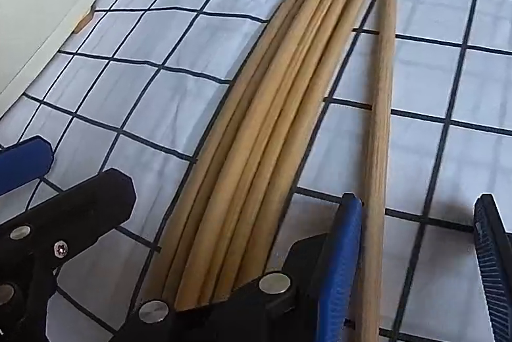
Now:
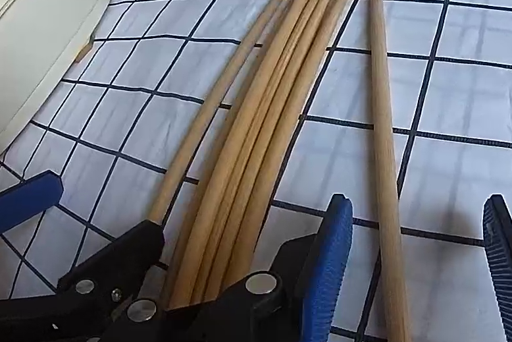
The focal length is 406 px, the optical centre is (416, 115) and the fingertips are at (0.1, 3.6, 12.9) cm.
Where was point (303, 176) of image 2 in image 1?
[328, 161]
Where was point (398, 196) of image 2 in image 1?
[433, 186]
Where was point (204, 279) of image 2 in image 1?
[216, 271]
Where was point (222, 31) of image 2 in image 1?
[238, 6]
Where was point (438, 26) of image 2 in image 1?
[469, 14]
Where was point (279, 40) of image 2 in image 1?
[302, 18]
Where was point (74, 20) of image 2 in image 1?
out of view
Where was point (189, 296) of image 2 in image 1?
[199, 291]
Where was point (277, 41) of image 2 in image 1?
[300, 19]
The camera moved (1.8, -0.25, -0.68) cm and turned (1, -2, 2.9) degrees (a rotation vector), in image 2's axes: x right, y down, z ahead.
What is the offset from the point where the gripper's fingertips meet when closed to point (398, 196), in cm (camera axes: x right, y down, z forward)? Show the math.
In image 1: (433, 186)
Lens distortion: small
Without the rotation = (433, 186) rotated by (-1, 2, -2.9) degrees = (451, 192)
Disparity in x = 451 - 398 = 53 px
Pixels from centre = 451 - 416 = 35 px
Depth = (focal length * move right - pixels from centre * move ahead) / disparity = (406 * 1.8 - 35 * (-0.68)) / 53 = (730.8 - (-23.8)) / 53 = 754.6 / 53 = 14.2 cm
Right of the camera = (x - centre x) * depth / focal length = (398 - 416) * 14.2 / 406 = -0.6 cm
Down from the camera = (y - centre y) * depth / focal length = (196 - 115) * 14.2 / 406 = 2.8 cm
From the fingertips = (right, down, depth) - fingertips = (-0.6, 2.8, 14.2) - (0.1, 3.6, 12.9) = (-0.7, -0.8, 1.3) cm
Between the fingers? maybe
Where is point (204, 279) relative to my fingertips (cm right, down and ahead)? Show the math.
In image 1: (216, 271)
Lens distortion: too large to triangulate
Depth by eye ≈ 12.1 cm
Right of the camera ≈ -7.5 cm
Down from the camera ≈ 5.8 cm
From the fingertips = (right, down, depth) - fingertips = (-7.5, 5.8, 12.1) - (0.1, 3.6, 12.9) = (-7.6, 2.2, -0.8) cm
Between the fingers? no
